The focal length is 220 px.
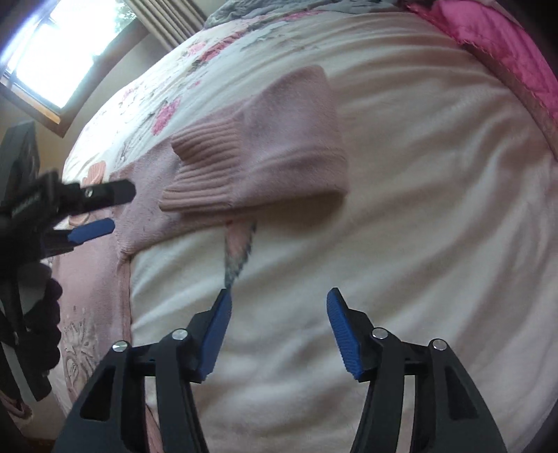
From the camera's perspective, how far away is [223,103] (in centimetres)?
20.9

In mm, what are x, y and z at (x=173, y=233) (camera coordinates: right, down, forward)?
(-111, -4, 205)

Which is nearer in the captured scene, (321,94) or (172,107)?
(321,94)

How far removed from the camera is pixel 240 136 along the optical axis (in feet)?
0.59

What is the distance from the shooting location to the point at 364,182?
151 millimetres

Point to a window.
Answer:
(52, 59)

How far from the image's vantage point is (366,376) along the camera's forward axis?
0.204 ft

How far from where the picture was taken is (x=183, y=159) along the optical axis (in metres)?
0.20

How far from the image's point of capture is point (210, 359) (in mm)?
73

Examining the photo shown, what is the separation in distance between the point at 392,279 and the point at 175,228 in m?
0.20

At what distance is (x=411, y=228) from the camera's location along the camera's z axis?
135 millimetres

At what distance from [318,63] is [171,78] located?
0.48 m

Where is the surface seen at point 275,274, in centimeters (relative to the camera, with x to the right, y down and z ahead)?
(-0.4, 2.8, 16.4)

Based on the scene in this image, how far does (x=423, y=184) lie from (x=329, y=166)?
0.257 ft

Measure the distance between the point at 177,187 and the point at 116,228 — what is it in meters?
0.19

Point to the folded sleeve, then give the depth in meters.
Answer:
(289,139), 0.145 meters

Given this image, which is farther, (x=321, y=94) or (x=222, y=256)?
(x=222, y=256)

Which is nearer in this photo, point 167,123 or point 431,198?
point 431,198

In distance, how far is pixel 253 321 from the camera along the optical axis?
0.16 m
